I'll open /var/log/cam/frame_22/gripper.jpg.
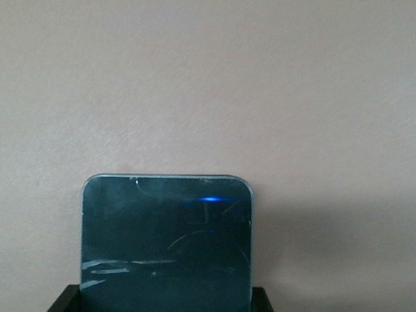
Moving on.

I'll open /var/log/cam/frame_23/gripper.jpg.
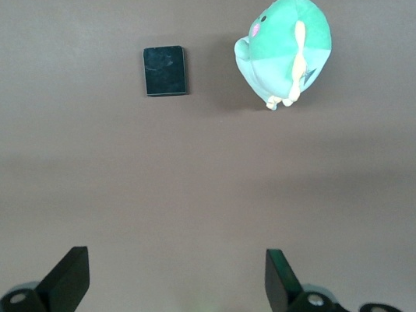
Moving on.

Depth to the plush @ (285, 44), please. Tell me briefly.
Looks like 0.357 meters.
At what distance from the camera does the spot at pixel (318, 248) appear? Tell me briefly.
About 0.621 meters from the camera.
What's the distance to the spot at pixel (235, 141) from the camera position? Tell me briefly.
0.569 meters from the camera.
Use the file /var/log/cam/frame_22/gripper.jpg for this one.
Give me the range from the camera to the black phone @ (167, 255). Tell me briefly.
Roughly 0.142 meters.
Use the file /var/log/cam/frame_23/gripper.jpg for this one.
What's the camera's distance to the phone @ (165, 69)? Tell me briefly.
I'd say 0.529 meters.
